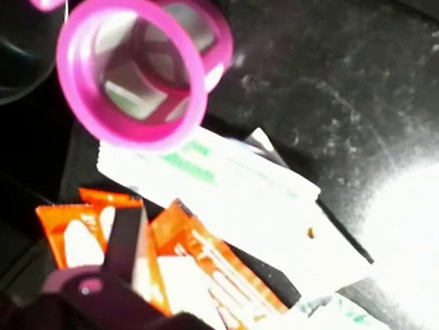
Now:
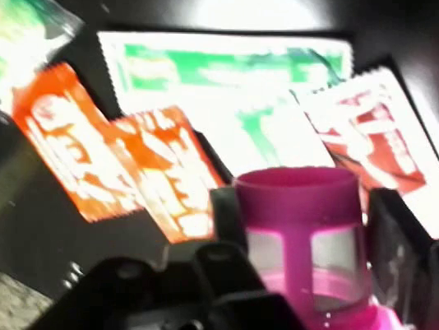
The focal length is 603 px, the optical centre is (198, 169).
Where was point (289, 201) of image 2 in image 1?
out of view
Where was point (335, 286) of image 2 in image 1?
out of view
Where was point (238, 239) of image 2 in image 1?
on the gripper
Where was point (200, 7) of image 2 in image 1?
out of view
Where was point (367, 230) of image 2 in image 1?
moved
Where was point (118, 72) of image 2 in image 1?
out of view
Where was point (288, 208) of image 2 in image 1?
out of view
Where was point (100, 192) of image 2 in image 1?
out of view
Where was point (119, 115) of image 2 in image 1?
out of view
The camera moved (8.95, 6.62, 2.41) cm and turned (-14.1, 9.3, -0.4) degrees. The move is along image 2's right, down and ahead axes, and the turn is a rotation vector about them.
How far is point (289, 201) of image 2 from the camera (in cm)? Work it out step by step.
Match in image 1: out of view, so can't triangulate
Depth by eye ≈ 15.5 cm
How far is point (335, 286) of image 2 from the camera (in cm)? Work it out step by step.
Match in image 1: out of view, so can't triangulate
Depth by eye ≈ 15.5 cm
